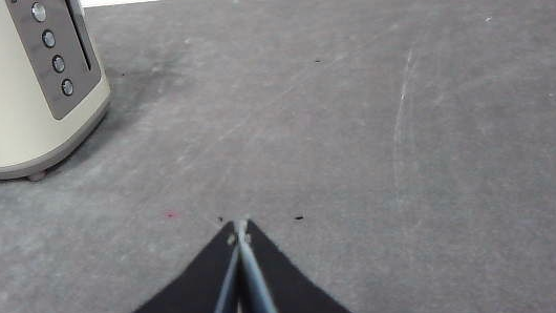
Question: In end-effector terms, how much left/right and up/down until the tool tip points at the button at (37, 8)? (Unit: millimeters) Use signs: + is right and down.
Answer: (-149, -36)

Question: How much space is there between your fingertips and the toaster at (4, 89)? (Unit: millimeters)
Answer: 280

Question: Say the depth of the button at (37, 8). (Unit: millimeters)
Answer: 349

